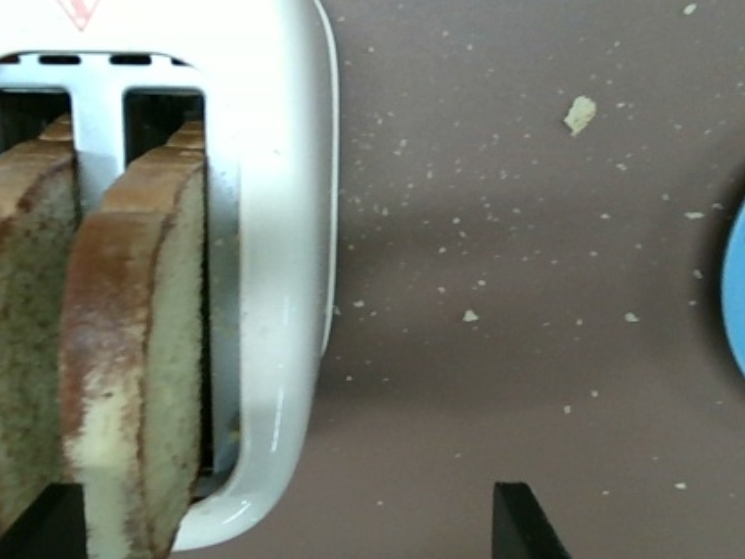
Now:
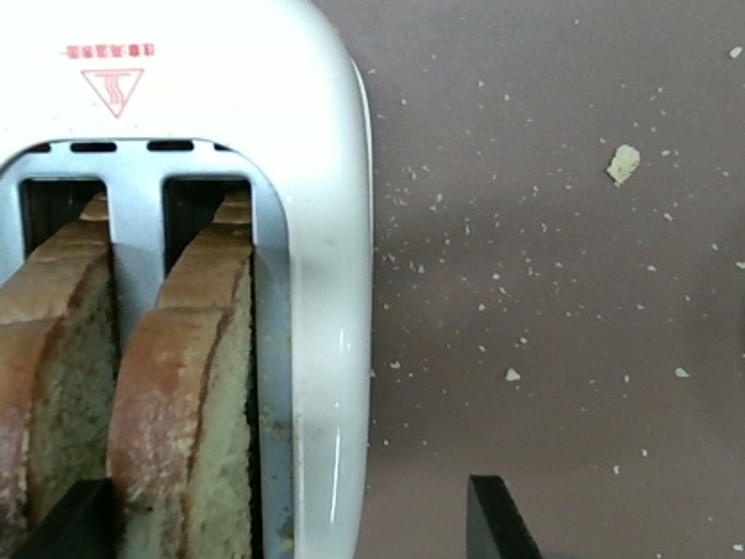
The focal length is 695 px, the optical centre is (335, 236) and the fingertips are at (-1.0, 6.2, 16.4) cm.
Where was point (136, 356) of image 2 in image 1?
[84, 250]
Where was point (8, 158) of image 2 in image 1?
out of view
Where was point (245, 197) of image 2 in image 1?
[199, 121]
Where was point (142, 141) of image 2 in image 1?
[104, 55]
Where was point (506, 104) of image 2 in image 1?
[469, 54]
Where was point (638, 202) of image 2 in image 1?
[593, 152]
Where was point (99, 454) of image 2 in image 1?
[48, 358]
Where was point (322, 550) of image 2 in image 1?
[268, 444]
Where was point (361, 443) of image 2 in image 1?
[309, 347]
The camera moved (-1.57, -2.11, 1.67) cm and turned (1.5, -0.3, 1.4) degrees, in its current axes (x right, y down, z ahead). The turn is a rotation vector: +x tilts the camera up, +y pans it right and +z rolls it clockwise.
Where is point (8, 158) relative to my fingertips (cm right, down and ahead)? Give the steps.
Same point in image 1: out of view, so can't triangulate
Depth by eye ≈ 19.1 cm
Right of the camera = (x − centre x) × depth / focal length = (8 − 335) × 19.1 / 695 = -9.0 cm
Down from the camera = (y − centre y) × depth / focal length = (158 − 236) × 19.1 / 695 = -2.1 cm
From the fingertips = (right, down, depth) − fingertips = (-9.0, -2.1, 19.1) − (-1.0, 6.2, 16.4) = (-8.0, -8.3, 2.7) cm
Is that point where the fingertips would close? no
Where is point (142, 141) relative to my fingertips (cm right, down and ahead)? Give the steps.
Same point in image 1: (104, 55)
Lens distortion: small
Without the rotation = (104, 55) rotated by (-1.5, 0.3, -1.4) degrees = (105, 80)
Shift in y = 80 − 141 = -61 px
Pixels from centre = 80 − 236 = -156 px
Depth = (focal length × move down − pixels from centre × move ahead) / shift = (695 × (-2.11) − (-156) × 1.67) / (-61) = (-1466.45 − (-260.52)) / (-61) = -1205.93 / (-61) = 19.8 cm
Right of the camera = (x − centre x) × depth / focal length = (142 − 335) × 19.8 / 695 = -5.5 cm
Down from the camera = (y − centre y) × depth / focal length = (141 − 236) × 19.8 / 695 = -2.7 cm
From the fingertips = (right, down, depth) − fingertips = (-5.5, -2.7, 19.8) − (-1.0, 6.2, 16.4) = (-4.5, -8.9, 3.4) cm
Is that point where the fingertips would close? no
